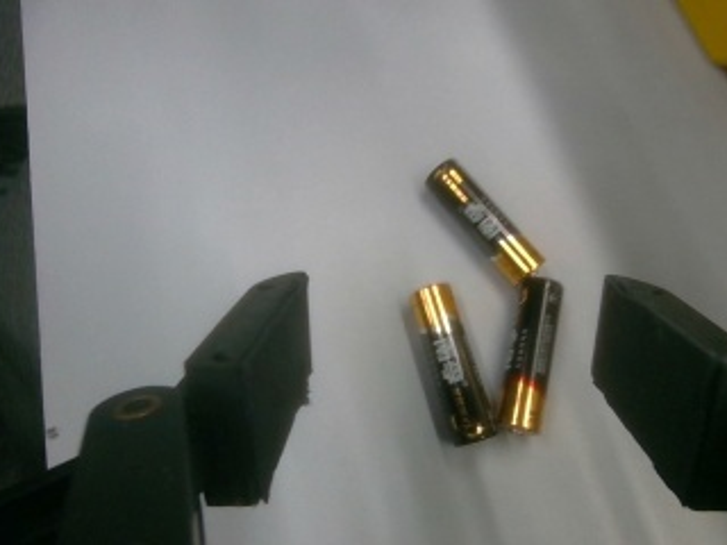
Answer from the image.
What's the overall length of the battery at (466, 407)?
roughly 4.7cm
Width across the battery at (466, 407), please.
roughly 1.1cm
